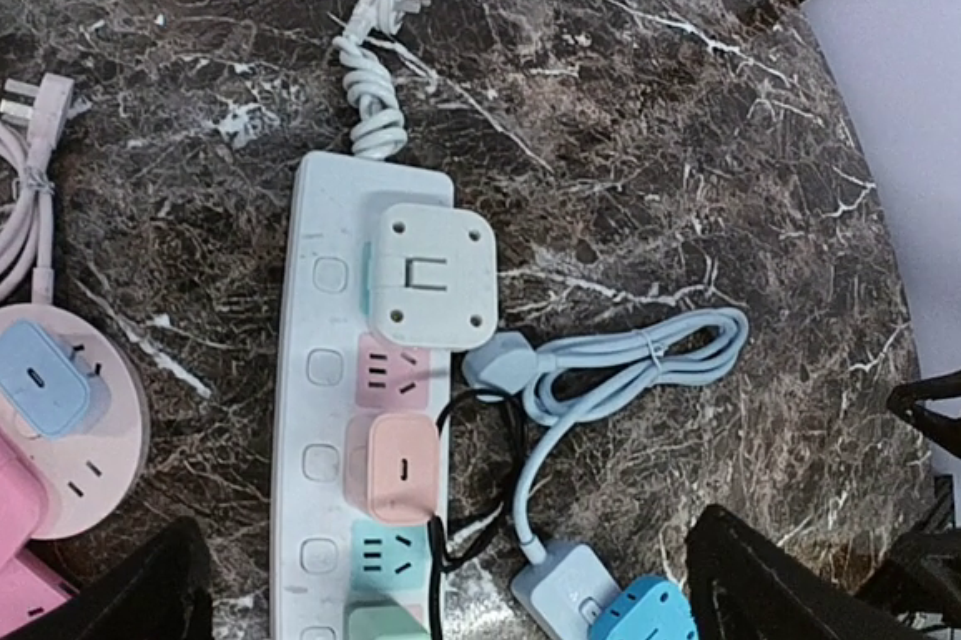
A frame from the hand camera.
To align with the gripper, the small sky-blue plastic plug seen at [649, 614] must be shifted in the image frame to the left.
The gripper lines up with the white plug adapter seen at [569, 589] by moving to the right.
